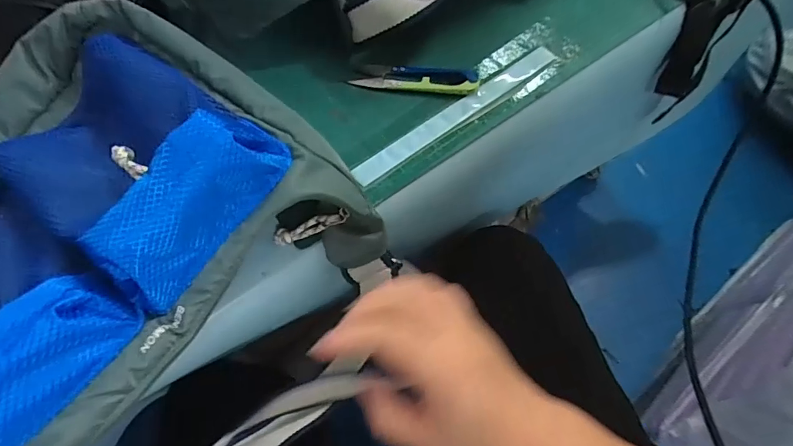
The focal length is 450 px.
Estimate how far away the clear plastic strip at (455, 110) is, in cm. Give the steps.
Endpoints: (358, 180), (553, 53)
Real size: about 19.7 cm
Apparent size = sqrt((553 - 358)^2 + (180 - 53)^2) = 233 px
Distance = focal length * real size / apparent size = 450 * 19.7 / 233 = 38.0 cm
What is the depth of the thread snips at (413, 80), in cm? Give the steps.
Endpoints: (348, 80), (479, 86)
Real size: about 11.5 cm
Apparent size = sqrt((479 - 348)^2 + (86 - 80)^2) = 131 px
Distance = focal length * real size / apparent size = 450 * 11.5 / 131 = 39.5 cm
